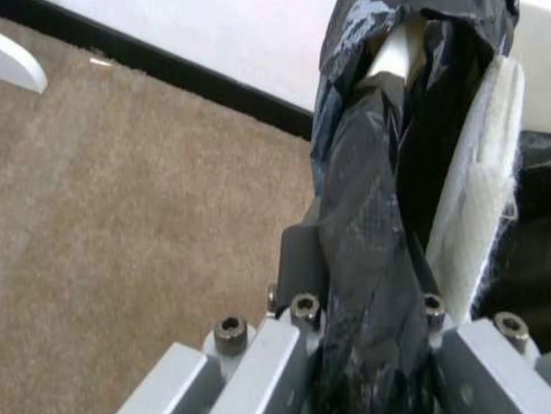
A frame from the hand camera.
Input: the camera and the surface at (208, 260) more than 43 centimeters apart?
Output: yes
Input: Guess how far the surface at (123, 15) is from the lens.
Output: Roughly 69.0 centimeters from the viewpoint.
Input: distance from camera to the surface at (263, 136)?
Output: The surface at (263, 136) sits about 76.8 centimeters away.
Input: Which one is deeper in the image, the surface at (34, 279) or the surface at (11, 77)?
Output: Probably the surface at (11, 77).
